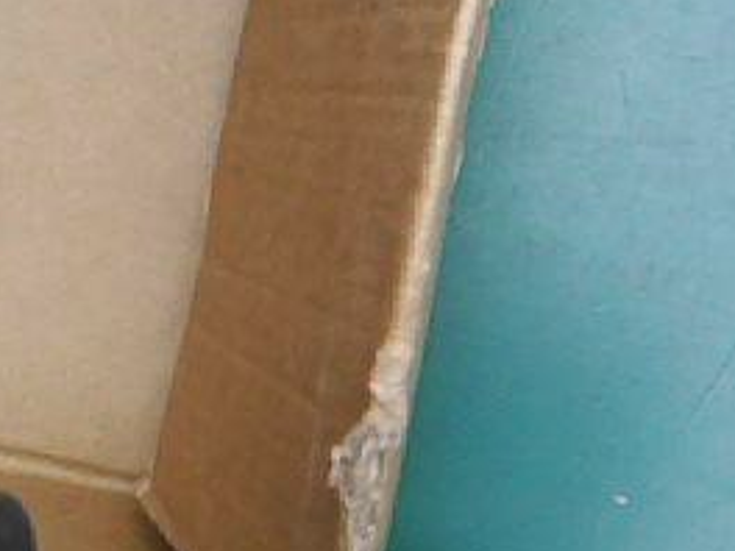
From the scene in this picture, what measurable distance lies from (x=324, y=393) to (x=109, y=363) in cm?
10.4

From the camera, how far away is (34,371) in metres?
0.295

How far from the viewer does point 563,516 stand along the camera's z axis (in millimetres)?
287

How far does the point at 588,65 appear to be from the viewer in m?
0.285

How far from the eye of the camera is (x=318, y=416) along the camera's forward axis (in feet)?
0.661

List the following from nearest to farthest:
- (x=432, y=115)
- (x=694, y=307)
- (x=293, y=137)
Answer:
(x=432, y=115), (x=293, y=137), (x=694, y=307)

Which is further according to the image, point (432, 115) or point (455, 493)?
point (455, 493)

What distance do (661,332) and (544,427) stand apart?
31 millimetres

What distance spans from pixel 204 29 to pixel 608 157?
0.089 meters

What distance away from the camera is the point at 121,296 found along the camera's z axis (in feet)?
0.962

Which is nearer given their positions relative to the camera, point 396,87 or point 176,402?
point 396,87

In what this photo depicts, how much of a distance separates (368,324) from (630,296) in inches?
4.29

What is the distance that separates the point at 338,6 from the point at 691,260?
0.101 meters

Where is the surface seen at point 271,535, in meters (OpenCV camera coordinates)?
(-0.015, 0.040, 0.212)

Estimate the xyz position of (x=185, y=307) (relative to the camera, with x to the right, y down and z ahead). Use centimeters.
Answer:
(-3.8, 0.7, 29.2)

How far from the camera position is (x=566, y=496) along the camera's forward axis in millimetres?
286

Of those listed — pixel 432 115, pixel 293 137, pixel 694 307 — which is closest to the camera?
pixel 432 115

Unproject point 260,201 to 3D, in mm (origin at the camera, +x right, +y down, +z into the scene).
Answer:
(-20, -14, 252)

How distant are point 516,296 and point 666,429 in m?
0.042

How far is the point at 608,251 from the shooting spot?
0.285 m

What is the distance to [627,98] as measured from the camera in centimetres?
28.5

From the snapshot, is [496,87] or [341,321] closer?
[341,321]

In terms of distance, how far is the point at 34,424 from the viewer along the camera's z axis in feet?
0.968
